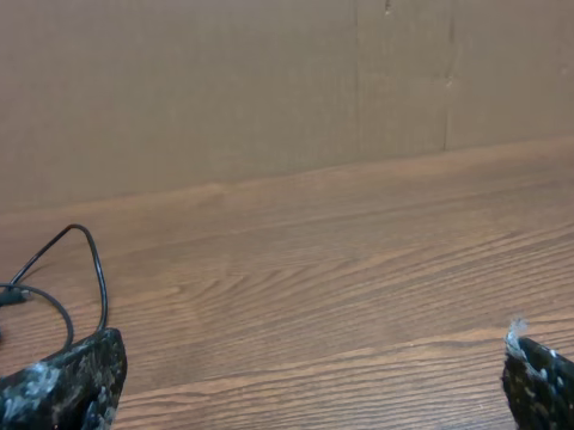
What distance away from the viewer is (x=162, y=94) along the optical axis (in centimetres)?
56.4

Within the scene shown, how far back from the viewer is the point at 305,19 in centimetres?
53.1

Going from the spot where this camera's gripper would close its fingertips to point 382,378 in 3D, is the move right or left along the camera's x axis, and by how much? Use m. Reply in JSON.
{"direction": "right", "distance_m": 0.062}

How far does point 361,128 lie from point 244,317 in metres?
0.376

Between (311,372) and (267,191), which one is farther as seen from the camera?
(267,191)

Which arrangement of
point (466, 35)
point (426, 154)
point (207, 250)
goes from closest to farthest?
1. point (207, 250)
2. point (466, 35)
3. point (426, 154)

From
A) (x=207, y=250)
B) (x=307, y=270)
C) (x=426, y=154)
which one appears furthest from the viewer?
(x=426, y=154)

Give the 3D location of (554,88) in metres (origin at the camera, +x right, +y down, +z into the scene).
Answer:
(0.440, -0.208, 0.600)

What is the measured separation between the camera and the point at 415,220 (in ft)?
1.491

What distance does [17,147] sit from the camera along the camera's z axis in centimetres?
58.5

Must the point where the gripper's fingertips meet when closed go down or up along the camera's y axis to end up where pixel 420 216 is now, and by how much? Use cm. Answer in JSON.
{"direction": "up", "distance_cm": 3.2}

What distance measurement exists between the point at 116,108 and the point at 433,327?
19.90 inches

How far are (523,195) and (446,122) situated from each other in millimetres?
194

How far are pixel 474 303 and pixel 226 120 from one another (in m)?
0.424

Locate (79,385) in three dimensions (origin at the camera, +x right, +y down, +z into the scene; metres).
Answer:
(-0.041, 0.034, 0.081)

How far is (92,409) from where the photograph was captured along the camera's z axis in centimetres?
8.6

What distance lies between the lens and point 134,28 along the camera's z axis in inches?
20.61

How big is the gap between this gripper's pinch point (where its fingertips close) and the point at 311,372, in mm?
213

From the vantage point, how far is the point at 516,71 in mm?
583

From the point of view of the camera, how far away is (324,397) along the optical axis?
27.1cm

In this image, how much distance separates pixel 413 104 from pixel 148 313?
47.6 cm

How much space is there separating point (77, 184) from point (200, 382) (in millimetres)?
442

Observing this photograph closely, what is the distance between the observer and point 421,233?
0.430 meters

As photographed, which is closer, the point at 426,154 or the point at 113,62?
the point at 113,62

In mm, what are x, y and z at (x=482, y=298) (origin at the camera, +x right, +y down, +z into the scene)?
(173, 74, 330)

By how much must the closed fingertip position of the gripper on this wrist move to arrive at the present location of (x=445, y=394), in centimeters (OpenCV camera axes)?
(10.2, 9.0, 16.3)

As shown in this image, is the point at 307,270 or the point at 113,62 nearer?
the point at 307,270
